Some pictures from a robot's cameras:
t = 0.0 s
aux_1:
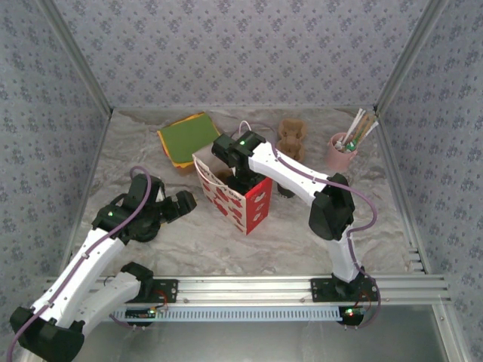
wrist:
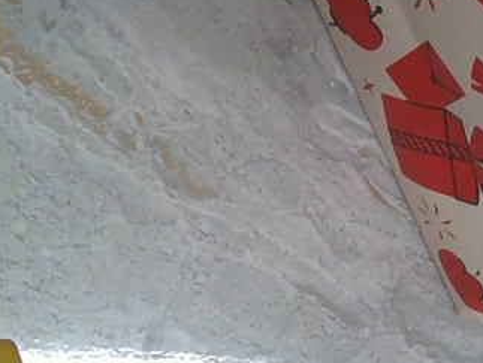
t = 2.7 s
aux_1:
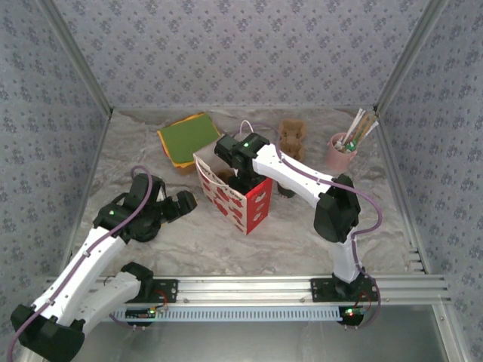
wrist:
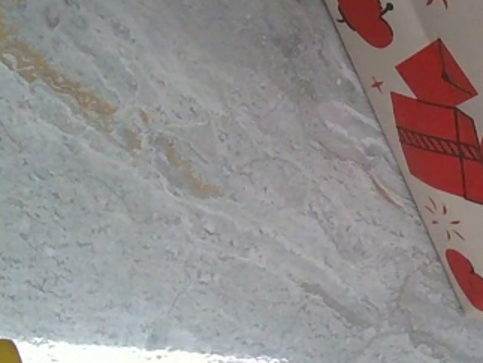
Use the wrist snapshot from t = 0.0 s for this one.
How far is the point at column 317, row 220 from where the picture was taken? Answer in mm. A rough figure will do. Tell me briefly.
269 mm or so.

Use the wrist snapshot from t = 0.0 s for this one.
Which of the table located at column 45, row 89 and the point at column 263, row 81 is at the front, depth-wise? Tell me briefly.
It looks like the table located at column 45, row 89 is nearer.

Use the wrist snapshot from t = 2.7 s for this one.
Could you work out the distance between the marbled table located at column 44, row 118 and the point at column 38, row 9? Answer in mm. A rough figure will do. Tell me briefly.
~38 mm

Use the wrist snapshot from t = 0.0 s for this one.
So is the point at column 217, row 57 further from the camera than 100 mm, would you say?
Yes

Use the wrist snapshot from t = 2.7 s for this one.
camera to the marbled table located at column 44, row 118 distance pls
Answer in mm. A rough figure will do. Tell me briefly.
Somewhere near 215 mm.

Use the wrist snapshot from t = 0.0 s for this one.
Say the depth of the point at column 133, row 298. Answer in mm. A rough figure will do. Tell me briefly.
It's roughly 240 mm from the lens.

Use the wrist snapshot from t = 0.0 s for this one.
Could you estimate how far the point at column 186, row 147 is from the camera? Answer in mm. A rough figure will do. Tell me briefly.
The point at column 186, row 147 sits about 240 mm away.

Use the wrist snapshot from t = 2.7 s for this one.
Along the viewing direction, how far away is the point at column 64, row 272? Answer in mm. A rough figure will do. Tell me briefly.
Close to 226 mm.

